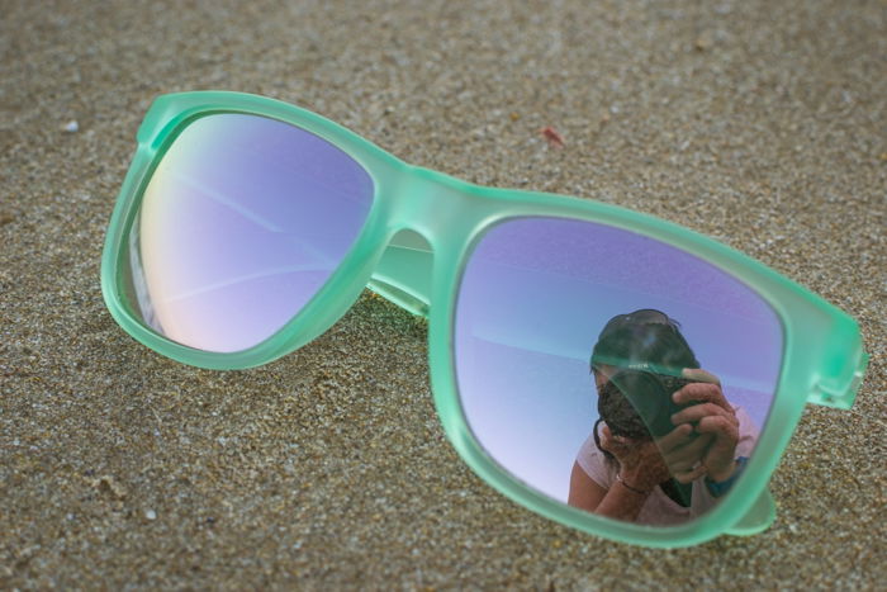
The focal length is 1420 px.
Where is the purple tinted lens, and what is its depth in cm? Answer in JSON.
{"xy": [564, 325], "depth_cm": 26.3}
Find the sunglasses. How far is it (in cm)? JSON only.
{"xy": [494, 313], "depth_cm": 25.7}
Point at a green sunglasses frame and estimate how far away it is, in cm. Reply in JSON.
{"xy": [437, 282], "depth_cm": 24.9}
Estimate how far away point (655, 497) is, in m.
0.244
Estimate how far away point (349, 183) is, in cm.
26.2
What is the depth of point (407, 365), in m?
0.269
